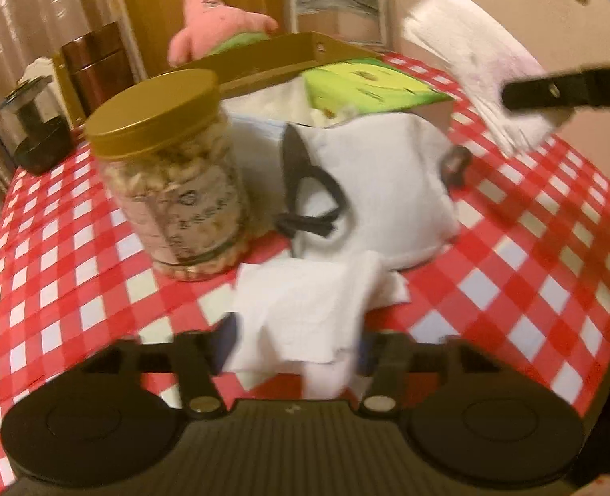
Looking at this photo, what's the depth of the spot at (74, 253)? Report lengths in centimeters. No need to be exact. 25 cm
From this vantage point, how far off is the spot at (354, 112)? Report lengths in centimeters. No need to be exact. 22 cm
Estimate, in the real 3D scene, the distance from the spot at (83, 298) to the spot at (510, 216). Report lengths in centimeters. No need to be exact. 40 cm
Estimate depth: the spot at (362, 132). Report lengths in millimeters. 195 mm
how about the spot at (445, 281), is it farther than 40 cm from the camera no
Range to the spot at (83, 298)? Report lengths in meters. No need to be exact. 0.21 m
